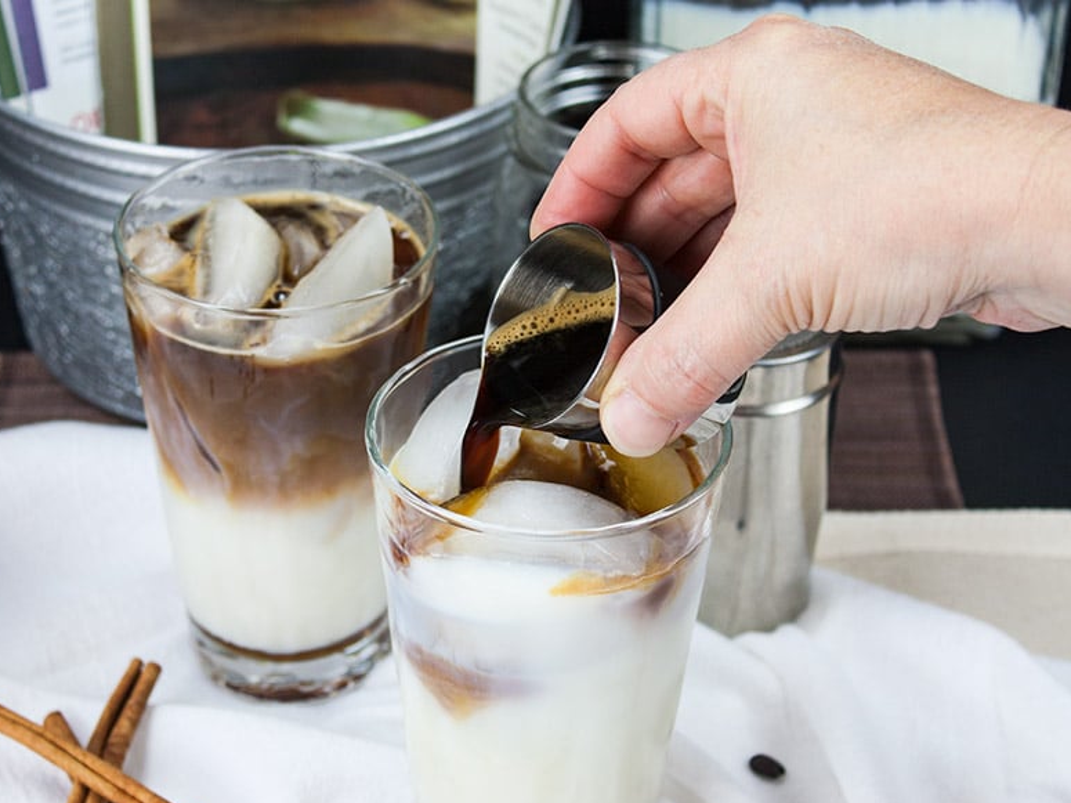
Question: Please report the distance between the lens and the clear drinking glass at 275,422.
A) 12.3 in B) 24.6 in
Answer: B) 24.6 in

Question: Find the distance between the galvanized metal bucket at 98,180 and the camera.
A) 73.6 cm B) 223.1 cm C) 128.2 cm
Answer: A) 73.6 cm

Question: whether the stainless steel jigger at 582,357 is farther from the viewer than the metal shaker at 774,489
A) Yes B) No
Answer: B) No

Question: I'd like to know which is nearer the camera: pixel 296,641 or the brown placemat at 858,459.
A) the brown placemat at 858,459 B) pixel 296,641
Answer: B) pixel 296,641

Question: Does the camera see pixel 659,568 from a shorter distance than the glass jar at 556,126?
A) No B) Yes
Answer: B) Yes

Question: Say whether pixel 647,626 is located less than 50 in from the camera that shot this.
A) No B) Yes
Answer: B) Yes

